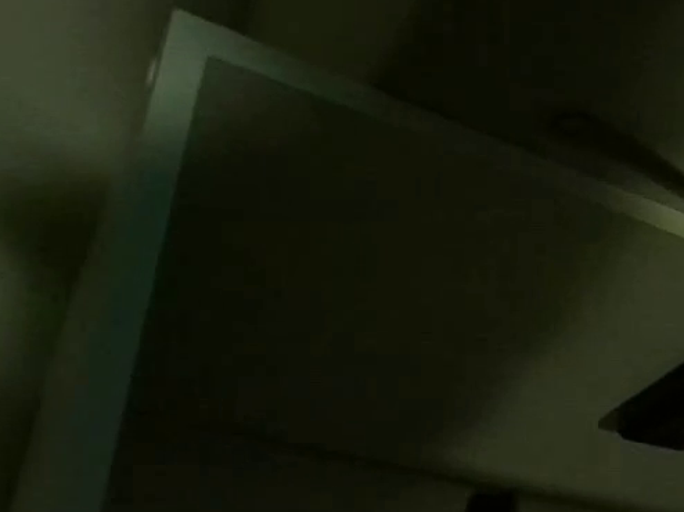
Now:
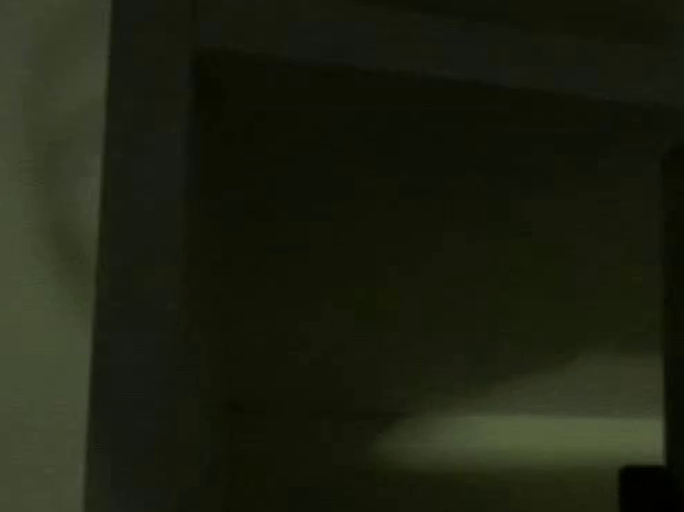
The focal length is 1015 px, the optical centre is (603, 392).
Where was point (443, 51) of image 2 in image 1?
out of view
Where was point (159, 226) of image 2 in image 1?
out of view
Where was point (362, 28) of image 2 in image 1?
out of view
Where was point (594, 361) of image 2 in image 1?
out of view
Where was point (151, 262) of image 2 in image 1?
out of view
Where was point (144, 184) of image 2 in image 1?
out of view
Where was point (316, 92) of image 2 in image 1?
out of view
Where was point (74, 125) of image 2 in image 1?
out of view
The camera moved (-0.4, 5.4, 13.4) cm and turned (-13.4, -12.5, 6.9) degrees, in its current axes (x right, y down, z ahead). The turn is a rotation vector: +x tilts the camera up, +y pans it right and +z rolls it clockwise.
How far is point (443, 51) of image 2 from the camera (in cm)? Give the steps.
Match in image 1: out of view, so can't triangulate
Estimated depth ≈ 18.9 cm
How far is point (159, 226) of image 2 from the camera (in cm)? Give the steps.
Match in image 1: out of view, so can't triangulate
Estimated depth ≈ 16.8 cm
